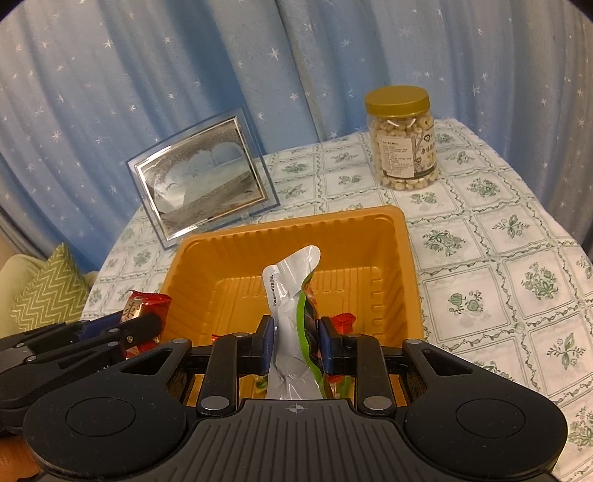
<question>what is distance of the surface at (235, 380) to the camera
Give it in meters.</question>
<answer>0.066 m, roughly.</answer>
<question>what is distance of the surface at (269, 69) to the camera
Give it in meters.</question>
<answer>0.467 m, roughly.</answer>
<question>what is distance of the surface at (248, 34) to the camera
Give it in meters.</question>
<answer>0.405 m, roughly.</answer>
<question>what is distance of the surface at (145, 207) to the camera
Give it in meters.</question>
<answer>0.416 m, roughly.</answer>
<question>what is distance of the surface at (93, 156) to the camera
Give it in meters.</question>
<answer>0.622 m, roughly.</answer>
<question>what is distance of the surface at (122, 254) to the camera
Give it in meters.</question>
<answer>0.509 m, roughly.</answer>
